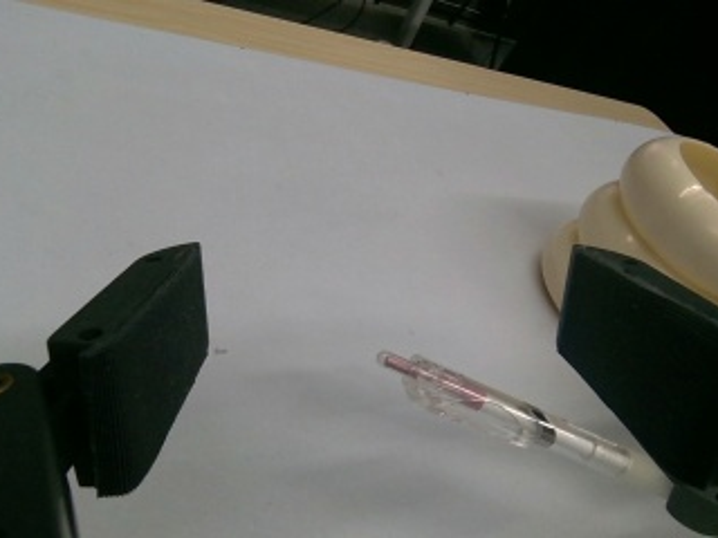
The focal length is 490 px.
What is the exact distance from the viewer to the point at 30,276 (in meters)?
0.176

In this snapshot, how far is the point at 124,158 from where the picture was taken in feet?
0.755

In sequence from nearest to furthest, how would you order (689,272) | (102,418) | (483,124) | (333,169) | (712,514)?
1. (102,418)
2. (712,514)
3. (689,272)
4. (333,169)
5. (483,124)

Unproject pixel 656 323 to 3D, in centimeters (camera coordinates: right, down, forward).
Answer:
(5.0, 0.9, 8.2)

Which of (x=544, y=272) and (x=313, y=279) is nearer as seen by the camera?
(x=313, y=279)

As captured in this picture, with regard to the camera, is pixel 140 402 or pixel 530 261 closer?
pixel 140 402

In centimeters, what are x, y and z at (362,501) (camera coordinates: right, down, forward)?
(0.1, 8.4, 17.5)

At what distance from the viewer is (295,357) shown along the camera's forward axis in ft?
0.658

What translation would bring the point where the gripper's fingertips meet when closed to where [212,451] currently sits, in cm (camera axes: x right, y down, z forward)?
(-5.9, 5.6, 5.2)

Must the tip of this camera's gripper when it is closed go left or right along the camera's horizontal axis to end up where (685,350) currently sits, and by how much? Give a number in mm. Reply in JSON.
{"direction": "right", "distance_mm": 43}

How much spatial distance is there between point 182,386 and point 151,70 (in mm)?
251

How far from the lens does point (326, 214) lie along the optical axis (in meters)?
0.262

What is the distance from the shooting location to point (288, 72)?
1.104ft

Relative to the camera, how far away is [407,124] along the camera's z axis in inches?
13.93

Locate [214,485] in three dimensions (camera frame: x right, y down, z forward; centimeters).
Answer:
(-4.8, 7.1, 15.9)

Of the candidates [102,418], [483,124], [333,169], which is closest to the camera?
[102,418]

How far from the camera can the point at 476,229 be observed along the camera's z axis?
30.8 centimetres

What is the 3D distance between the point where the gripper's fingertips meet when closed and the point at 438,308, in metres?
0.143

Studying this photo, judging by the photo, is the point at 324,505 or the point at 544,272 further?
the point at 544,272

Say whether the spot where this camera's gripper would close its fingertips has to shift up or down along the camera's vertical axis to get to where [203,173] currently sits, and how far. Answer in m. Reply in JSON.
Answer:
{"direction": "up", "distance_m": 0.055}

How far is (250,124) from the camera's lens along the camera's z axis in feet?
0.929

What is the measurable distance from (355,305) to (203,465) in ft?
0.322

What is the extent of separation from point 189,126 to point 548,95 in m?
0.436

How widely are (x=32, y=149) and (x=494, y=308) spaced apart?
9.41 inches

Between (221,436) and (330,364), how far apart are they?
55 millimetres

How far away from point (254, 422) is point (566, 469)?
0.143 metres

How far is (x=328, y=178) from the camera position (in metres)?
0.281
